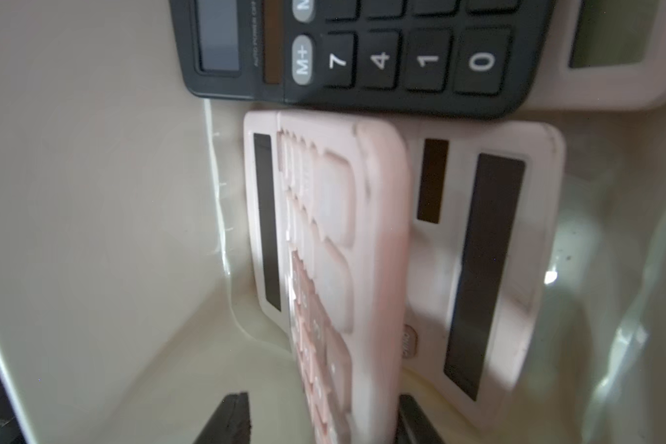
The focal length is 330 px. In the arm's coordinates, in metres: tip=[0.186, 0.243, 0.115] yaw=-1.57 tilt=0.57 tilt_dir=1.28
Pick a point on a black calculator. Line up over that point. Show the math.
Black calculator: pixel (378, 19)
Going straight down, the gripper lands at: (398, 313)
Offset right in the image: about -0.013 m
Offset up in the image: about 0.107 m
Image right, in the arm's axes = (cos(yaw), sin(yaw)) = (cos(-1.57), sin(-1.57)) = (0.001, -1.000)
Image up, in the arm's axes = (-sin(yaw), cos(yaw)) = (1.000, 0.001)
Move = offset right * image right + offset up * image up = -0.013 * (0.001, -1.000) + 0.107 * (1.000, 0.001) = (0.107, 0.013) m
New position = tip + move = (0.186, 0.243) + (0.107, 0.013) = (0.293, 0.256) m
Distance to move = sqrt(0.107^2 + 0.013^2) = 0.108 m
Already lined up (within 0.02 m)? 0.108 >= 0.02, so no
